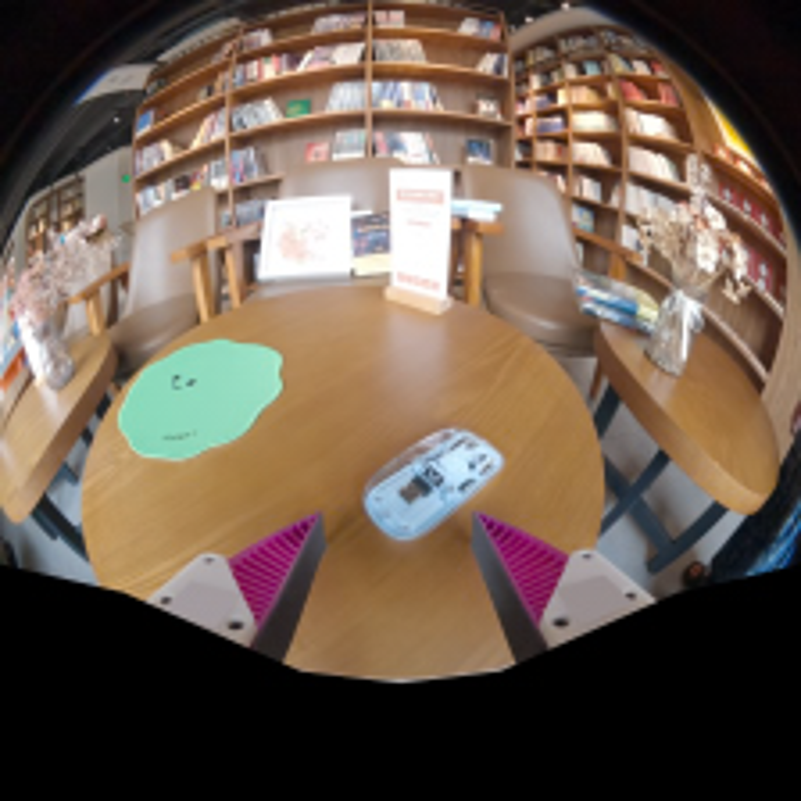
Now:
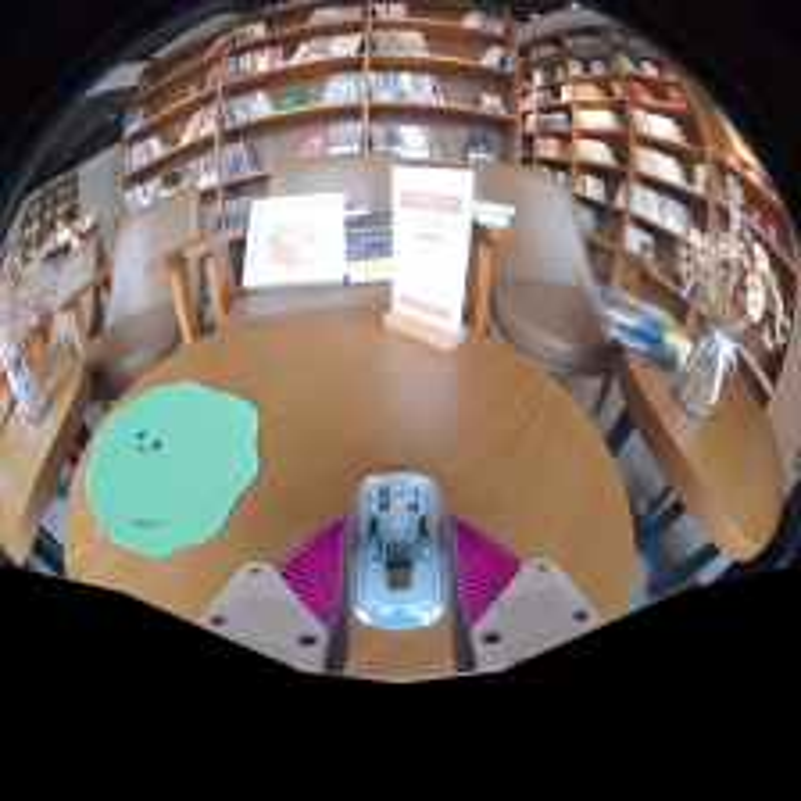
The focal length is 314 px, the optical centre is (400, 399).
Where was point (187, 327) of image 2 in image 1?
[206, 312]
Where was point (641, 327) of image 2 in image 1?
[616, 301]
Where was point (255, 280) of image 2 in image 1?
[270, 273]
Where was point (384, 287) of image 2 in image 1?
[385, 278]
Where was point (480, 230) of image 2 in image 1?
[471, 224]
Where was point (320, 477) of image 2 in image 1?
[330, 393]
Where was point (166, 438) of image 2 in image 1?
[200, 377]
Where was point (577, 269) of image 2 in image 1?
[567, 263]
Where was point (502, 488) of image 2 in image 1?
[476, 402]
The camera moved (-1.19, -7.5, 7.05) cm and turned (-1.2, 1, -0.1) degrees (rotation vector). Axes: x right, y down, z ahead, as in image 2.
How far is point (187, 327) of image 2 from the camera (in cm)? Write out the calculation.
Match in image 1: (206, 312)
Lens distortion: too large to triangulate
Estimated depth ≈ 68.5 cm
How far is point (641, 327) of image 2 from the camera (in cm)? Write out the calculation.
Match in image 1: (616, 301)
Lens distortion: too large to triangulate
Estimated depth ≈ 41.2 cm
